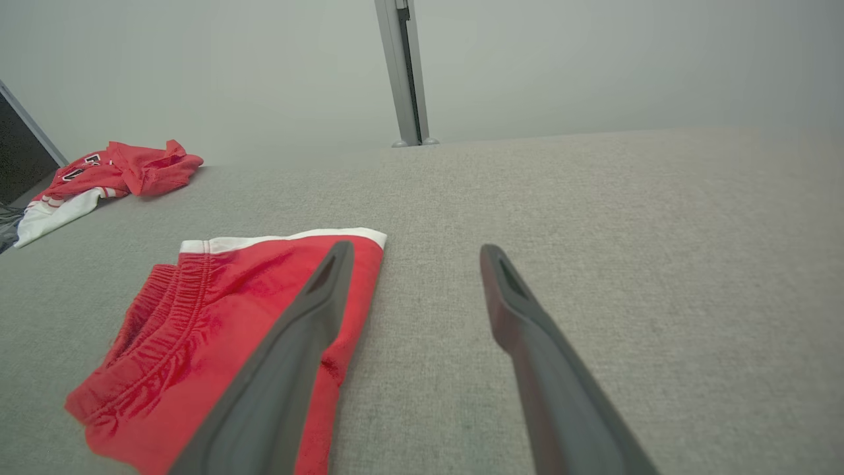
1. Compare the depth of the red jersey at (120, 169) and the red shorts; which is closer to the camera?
red shorts
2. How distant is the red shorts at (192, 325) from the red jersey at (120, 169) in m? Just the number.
0.405
